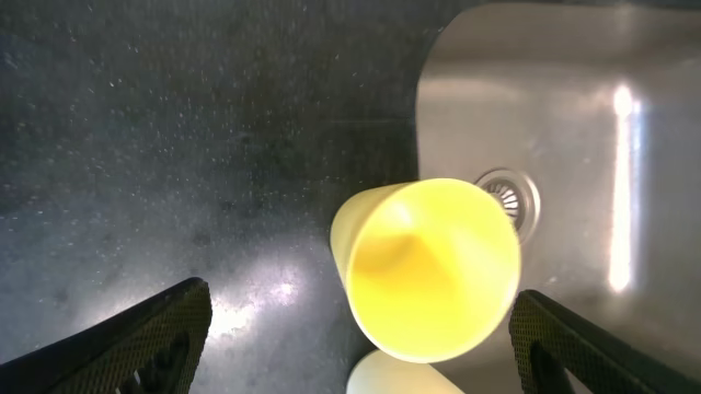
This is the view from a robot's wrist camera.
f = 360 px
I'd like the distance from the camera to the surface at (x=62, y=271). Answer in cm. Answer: 17.2
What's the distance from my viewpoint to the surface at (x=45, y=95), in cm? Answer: 16.5
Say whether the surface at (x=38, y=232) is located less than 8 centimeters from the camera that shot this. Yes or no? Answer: no
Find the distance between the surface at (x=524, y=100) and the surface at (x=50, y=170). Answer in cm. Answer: 29.0
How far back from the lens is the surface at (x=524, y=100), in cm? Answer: 25.6
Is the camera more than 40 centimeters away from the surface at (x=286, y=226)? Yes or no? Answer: no
